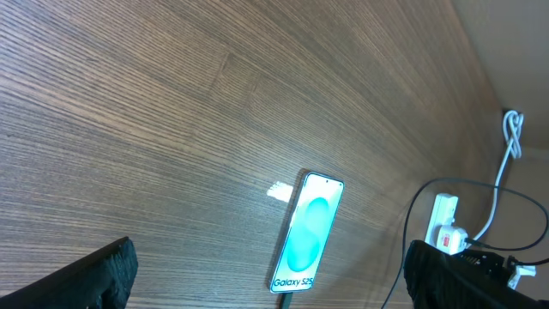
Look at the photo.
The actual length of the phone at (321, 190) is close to 145 mm.
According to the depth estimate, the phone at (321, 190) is 331 mm from the camera.
